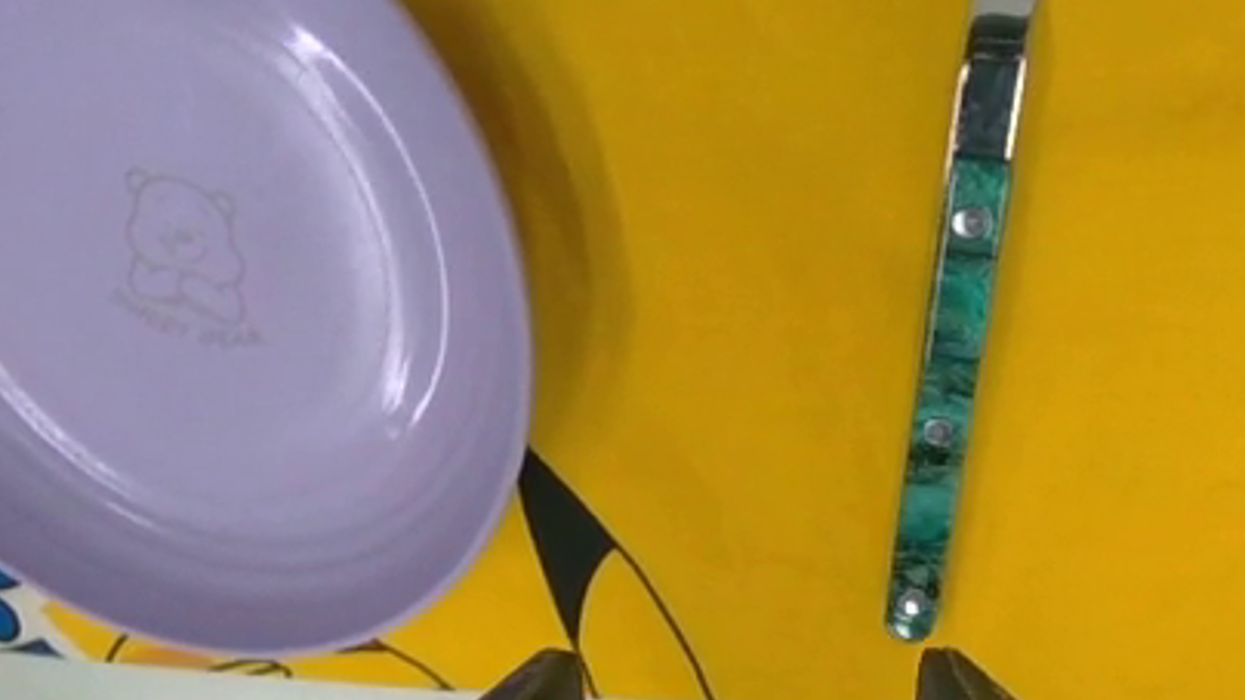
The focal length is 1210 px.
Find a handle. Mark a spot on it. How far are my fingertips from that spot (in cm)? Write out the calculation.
Where the fingertips would meet: pixel (746, 665), depth ≈ 14.9 cm
Handle: pixel (993, 72), depth ≈ 22.0 cm
Forward = object depth − fingertip depth = 22.0 − 14.9 = 7.1 cm
Right of the fingertips ≈ 4.3 cm
Down from the fingertips ≈ -9.8 cm
Total distance = √(forward² + right² + down²) = √(7.1² + 4.3² + (-9.8)²) = 12.8 cm
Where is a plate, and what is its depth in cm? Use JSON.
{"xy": [155, 272], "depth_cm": 28.6}
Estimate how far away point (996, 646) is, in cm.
28.8
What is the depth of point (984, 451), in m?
0.264
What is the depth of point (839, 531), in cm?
28.2
